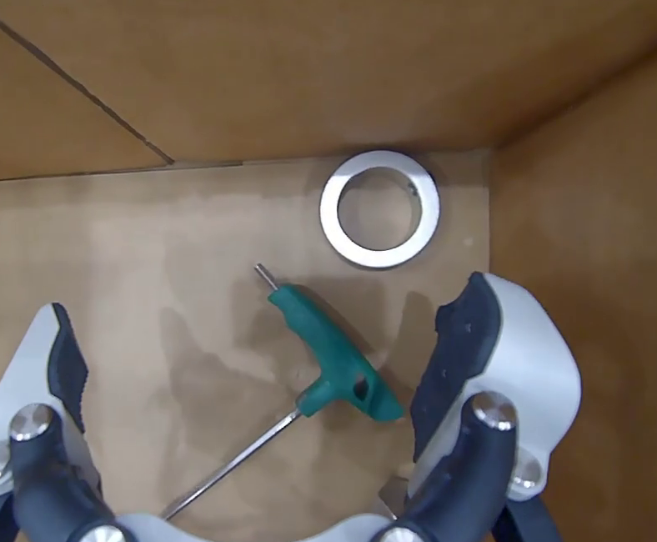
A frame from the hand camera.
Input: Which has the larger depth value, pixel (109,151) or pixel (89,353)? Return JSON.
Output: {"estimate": "pixel (89,353)"}
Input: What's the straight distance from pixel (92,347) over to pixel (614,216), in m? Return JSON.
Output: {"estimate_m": 0.221}
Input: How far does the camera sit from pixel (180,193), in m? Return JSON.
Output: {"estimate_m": 0.191}
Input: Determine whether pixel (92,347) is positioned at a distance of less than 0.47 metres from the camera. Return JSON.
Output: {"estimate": true}
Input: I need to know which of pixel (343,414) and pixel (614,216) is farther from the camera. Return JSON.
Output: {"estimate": "pixel (343,414)"}
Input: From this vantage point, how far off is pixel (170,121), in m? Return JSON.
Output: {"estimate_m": 0.136}
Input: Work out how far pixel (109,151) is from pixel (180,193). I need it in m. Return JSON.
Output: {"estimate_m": 0.039}
